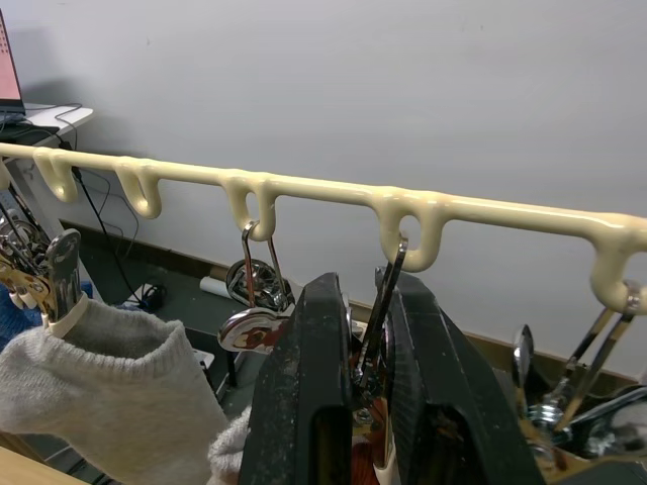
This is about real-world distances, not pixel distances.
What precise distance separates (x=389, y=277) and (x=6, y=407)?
181mm

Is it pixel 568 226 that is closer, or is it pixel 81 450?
pixel 568 226

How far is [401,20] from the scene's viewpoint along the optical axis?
0.670 m

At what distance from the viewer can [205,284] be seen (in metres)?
1.217

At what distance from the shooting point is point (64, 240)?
6.40 inches

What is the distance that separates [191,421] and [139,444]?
1.09 inches

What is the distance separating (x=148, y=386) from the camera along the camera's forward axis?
7.05 inches

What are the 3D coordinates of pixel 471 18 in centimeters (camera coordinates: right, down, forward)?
(24.0, -35.5, 63.3)

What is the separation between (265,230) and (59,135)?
3.137 feet

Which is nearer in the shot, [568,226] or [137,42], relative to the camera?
[568,226]

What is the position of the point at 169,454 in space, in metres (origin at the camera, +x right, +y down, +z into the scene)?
(-0.086, 0.121, 0.218)

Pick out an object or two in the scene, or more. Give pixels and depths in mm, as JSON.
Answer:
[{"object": "clip", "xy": [376, 332], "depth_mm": 84}]

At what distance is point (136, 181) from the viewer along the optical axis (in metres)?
0.136

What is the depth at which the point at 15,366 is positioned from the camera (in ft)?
0.546

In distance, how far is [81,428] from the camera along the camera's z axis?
17.9 cm

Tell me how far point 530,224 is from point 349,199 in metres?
0.041

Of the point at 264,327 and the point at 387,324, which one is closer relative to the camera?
the point at 387,324

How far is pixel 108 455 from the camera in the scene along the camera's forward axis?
19.7 cm
